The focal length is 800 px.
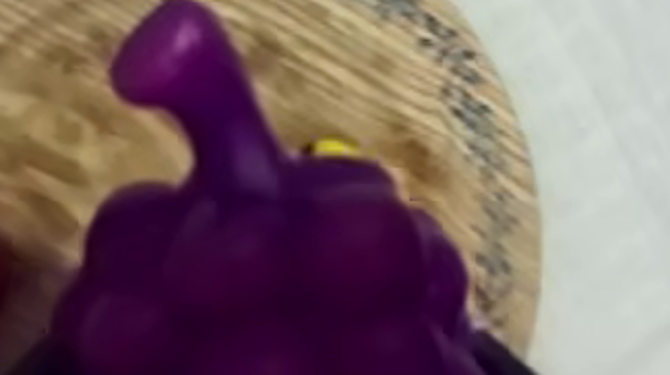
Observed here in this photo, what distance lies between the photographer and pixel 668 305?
0.40 meters

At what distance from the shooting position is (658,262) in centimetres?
40.3

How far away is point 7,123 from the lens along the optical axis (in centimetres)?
30.9

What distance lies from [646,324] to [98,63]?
0.30 meters

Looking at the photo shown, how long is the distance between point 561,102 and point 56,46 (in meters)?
0.24

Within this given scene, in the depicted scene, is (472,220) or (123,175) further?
(472,220)

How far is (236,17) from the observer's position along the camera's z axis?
1.116 ft

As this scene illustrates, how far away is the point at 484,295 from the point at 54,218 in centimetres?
19.0

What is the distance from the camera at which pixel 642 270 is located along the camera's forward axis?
0.40 meters

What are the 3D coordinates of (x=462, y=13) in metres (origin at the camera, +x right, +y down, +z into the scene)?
(0.060, -0.081, 0.366)

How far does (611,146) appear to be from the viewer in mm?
401

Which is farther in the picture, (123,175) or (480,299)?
(480,299)

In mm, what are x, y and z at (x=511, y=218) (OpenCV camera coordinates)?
(82, 14, 364)

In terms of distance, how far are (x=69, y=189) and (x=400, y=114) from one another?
0.483 feet

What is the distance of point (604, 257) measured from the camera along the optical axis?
39.1 cm

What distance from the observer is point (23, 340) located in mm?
299

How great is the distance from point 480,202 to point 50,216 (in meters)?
0.19

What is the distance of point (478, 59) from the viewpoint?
0.37 metres

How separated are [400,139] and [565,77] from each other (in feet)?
0.34

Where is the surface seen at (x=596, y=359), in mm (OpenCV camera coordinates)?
(133, 85, 383)
